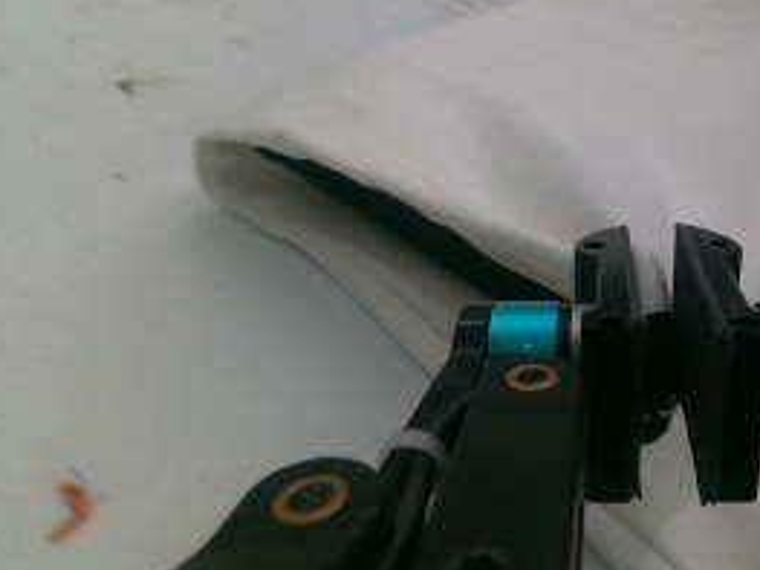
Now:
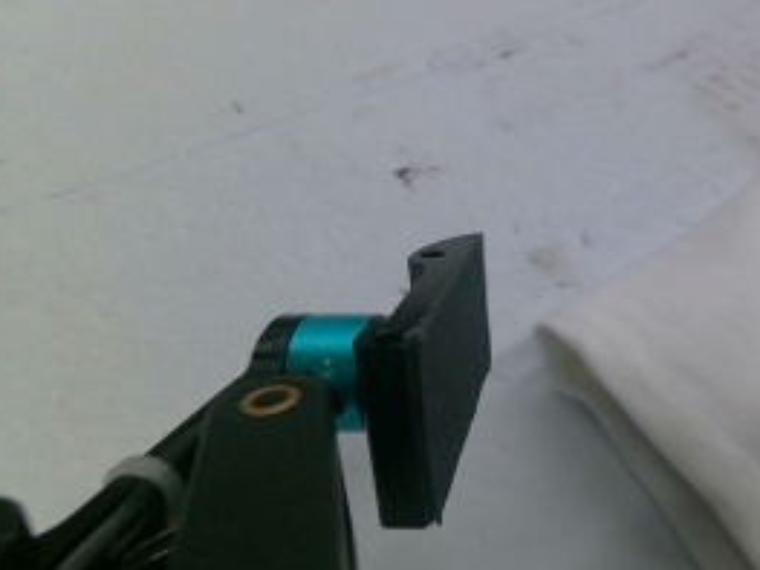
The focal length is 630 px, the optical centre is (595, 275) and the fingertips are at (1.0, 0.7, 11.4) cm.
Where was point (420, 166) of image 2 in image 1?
[145, 79]
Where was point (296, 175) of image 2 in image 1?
out of view
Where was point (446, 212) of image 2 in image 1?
[173, 114]
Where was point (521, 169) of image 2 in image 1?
[256, 77]
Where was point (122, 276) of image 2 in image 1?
out of view
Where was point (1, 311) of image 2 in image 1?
out of view
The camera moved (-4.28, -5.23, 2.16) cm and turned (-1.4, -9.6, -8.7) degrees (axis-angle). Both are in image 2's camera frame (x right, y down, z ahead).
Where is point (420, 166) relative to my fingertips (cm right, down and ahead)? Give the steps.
In image 1: (145, 79)
Lens distortion: small
Corrected for the turn = (145, 79) rotated by (1.4, 9.6, 8.7) degrees = (317, 28)
Disparity in y = 28 − 166 = -138 px
Pixels from centre = 28 − 275 = -247 px
Depth = (focal length × move down − pixels from centre × move ahead) / disparity = (630 × (-5.23) − (-247) × 2.16) / (-138) = (-3294.9 − (-533.52)) / (-138) = -2761.38 / (-138) = 20.0 cm
Right of the camera = (x − centre x) × depth / focal length = (420 − 595) × 20.0 / 630 = -5.6 cm
Down from the camera = (y − centre y) × depth / focal length = (166 − 275) × 20.0 / 630 = -3.5 cm
Offset = (right, down, depth) − fingertips = (-5.6, -3.5, 20.0) − (1.0, 0.7, 11.4) = (-6.6, -4.2, 8.6) cm
Between the fingers? no
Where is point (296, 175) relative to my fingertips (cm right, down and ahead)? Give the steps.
In image 1: out of view, so can't triangulate
Depth by eye ≈ 18.3 cm
Right of the camera = (x − centre x) × depth / focal length = (296 − 595) × 18.3 / 630 = -8.7 cm
Down from the camera = (y − centre y) × depth / focal length = (175 − 275) × 18.3 / 630 = -2.9 cm
Offset = (right, down, depth) − fingertips = (-8.7, -2.9, 18.3) − (1.0, 0.7, 11.4) = (-9.7, -3.6, 6.9) cm
Between the fingers? no
